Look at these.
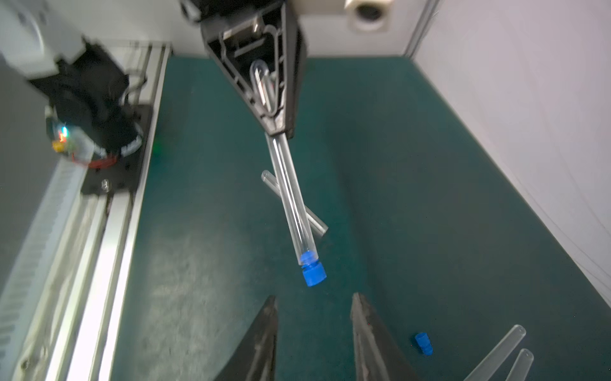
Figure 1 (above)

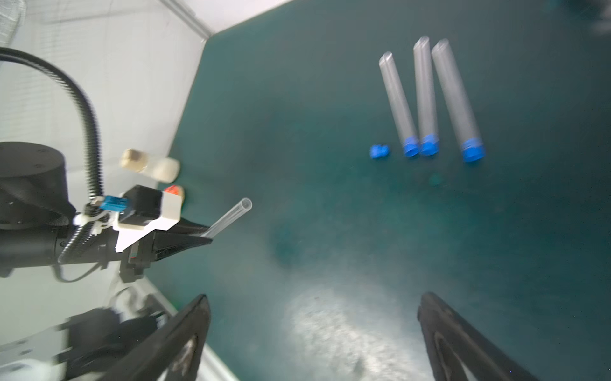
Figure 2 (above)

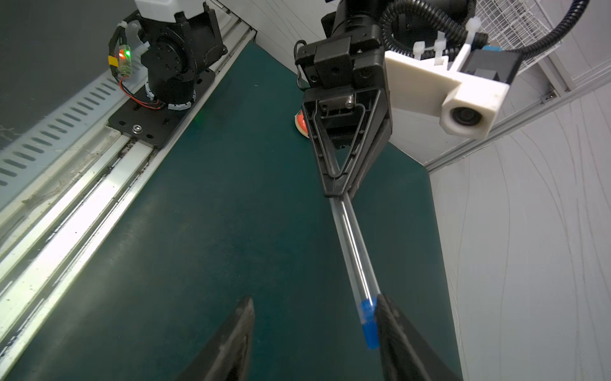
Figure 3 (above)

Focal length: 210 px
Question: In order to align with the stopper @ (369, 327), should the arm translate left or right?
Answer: Should be right.

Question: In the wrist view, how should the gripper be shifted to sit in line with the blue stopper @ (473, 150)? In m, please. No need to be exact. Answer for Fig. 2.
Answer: You'd go 0.17 meters right and 0.02 meters up.

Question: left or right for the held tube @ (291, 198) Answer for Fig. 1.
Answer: Left, judging by the image.

